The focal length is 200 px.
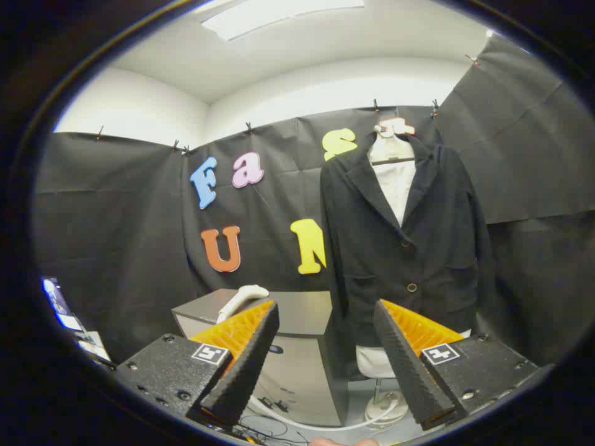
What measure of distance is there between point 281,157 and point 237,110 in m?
0.690

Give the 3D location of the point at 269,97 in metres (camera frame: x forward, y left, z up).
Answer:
(1.004, 0.219, 0.896)

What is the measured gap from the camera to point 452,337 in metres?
0.062

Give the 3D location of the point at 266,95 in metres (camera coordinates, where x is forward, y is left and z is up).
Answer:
(1.017, 0.243, 0.937)

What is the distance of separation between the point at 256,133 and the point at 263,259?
2.301 ft

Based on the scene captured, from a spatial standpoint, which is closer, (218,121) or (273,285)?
(273,285)

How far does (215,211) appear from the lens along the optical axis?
943mm

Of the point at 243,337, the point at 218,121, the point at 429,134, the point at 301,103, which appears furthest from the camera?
the point at 218,121

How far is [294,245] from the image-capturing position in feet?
2.675

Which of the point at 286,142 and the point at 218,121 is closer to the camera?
the point at 286,142

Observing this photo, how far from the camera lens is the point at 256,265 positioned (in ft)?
2.838

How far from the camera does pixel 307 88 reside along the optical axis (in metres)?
0.914

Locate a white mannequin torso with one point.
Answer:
(394, 176)

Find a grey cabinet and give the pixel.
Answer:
(300,337)

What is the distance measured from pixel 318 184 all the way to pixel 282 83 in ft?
2.968

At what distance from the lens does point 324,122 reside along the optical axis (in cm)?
81.4

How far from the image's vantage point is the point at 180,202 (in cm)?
100.4

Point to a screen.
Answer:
(61,306)

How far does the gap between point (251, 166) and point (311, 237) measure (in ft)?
1.542

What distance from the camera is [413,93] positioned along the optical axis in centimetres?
73.0

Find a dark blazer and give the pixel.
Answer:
[408,238]
